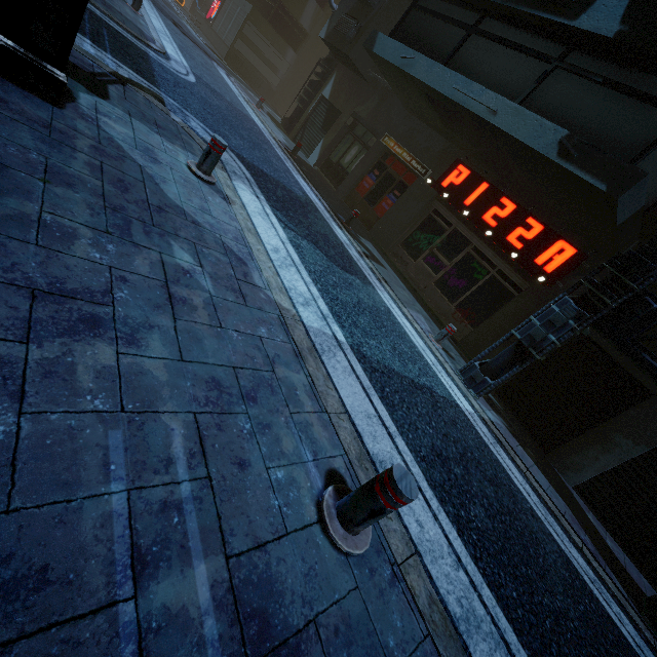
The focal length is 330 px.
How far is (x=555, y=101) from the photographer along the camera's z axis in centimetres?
659

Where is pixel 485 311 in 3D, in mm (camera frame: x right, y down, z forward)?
(4587, -496, 9625)

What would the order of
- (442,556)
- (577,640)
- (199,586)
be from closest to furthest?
(199,586)
(442,556)
(577,640)

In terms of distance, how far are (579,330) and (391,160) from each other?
9.52 metres

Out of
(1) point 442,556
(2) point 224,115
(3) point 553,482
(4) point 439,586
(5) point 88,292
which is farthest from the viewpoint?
(2) point 224,115

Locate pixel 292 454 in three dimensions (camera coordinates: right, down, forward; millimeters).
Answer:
(-269, 929, 2426)

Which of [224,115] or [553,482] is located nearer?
[553,482]

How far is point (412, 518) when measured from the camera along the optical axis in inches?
114

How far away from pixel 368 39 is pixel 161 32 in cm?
778

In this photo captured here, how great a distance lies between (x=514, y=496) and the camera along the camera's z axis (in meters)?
4.87

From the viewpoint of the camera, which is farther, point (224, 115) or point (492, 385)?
point (224, 115)

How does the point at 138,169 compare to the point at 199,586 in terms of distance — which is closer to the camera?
the point at 199,586

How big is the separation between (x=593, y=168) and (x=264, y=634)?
763cm

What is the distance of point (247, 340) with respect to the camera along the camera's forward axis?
2998 millimetres

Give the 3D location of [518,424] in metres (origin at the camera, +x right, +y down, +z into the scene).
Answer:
(4.71, 2.37, 8.12)

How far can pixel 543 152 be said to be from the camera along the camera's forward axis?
6227 millimetres

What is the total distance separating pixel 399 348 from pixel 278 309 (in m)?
2.87

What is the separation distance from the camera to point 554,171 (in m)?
6.43

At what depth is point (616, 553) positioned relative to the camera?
629 cm

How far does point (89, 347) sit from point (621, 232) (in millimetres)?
8725

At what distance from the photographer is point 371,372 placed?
437 centimetres

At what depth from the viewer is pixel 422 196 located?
11273mm

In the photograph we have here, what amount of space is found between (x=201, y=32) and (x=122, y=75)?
1102 inches
